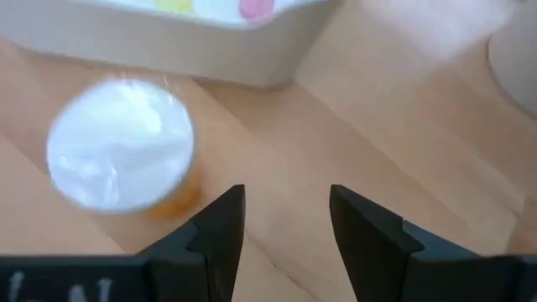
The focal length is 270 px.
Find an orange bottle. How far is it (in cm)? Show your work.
Position in the image: (126, 151)
Endpoints: (46, 146), (194, 146)
Size in pixels = 194 − 46 = 148 px
Actual size ≈ 4.6 cm
Depth = focal length × actual size ÷ size in pixels = 270 × 4.6 ÷ 148 = 8.4 cm
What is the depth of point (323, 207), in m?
0.159
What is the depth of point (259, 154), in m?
0.163
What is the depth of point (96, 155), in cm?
8.4
